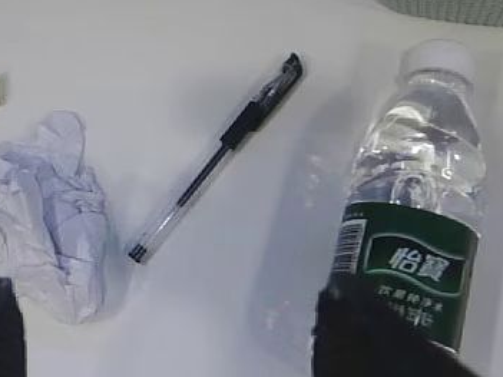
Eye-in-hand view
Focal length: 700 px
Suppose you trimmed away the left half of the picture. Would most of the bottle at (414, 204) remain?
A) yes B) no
A
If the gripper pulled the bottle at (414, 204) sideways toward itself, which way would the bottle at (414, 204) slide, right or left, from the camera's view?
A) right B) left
B
